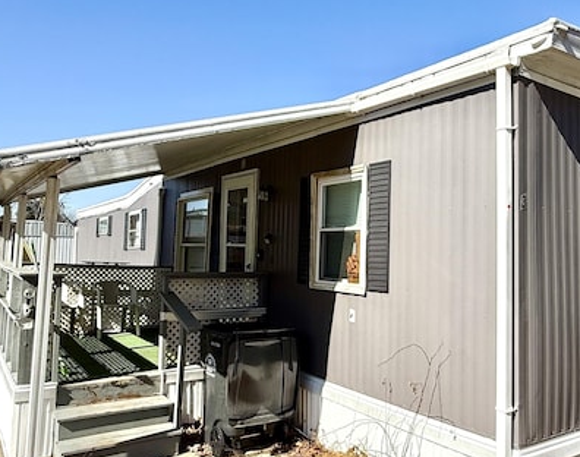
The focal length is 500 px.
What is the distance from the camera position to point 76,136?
3.71 m

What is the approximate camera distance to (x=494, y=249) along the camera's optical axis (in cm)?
328

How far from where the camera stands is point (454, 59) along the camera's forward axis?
11.9 ft

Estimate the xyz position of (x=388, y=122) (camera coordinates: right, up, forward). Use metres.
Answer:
(0.88, 0.94, 4.33)

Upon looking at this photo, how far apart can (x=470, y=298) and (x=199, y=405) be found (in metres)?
3.36

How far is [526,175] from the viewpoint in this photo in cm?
327

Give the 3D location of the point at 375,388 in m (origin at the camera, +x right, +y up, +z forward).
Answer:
(0.75, -1.38, 4.28)

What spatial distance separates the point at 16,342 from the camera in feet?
17.0

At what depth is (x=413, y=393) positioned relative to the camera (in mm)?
3880

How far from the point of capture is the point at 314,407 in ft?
16.5

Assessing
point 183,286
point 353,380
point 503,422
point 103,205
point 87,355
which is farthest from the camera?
point 103,205

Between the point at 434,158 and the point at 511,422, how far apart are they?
1.98 m

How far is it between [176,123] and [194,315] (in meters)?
2.01

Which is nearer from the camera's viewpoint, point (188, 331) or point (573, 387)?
point (573, 387)

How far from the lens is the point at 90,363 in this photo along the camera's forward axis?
243 inches

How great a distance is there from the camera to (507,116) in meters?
3.21

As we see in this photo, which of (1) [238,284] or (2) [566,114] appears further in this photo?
(1) [238,284]

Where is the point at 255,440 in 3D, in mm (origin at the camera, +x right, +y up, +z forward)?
(-325, -2113, 5113)

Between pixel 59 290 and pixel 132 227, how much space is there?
6.34m

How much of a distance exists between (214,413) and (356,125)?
305 cm

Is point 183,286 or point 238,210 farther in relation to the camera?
point 238,210

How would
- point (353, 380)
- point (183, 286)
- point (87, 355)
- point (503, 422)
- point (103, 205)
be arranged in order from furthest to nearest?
point (103, 205), point (87, 355), point (183, 286), point (353, 380), point (503, 422)

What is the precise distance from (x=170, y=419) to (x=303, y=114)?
10.4ft
